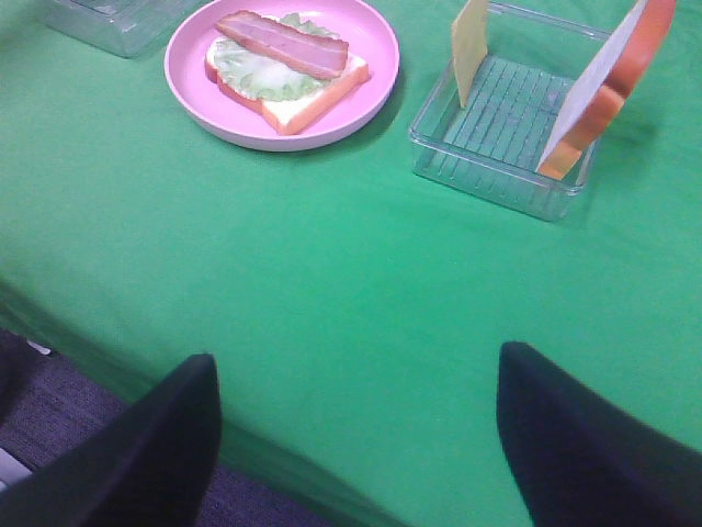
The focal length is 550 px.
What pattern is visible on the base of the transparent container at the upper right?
Parallel ridges or lines

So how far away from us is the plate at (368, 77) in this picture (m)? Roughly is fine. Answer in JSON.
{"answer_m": 0.51}

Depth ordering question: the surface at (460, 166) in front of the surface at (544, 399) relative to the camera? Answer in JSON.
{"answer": false}

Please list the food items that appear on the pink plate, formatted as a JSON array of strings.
["slice of bread", "lettuce leaf", "strip of bacon"]

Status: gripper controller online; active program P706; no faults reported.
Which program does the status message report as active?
The active program is P706.

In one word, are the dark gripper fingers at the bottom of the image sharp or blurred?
Blurred

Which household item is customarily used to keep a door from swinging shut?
A doorstop

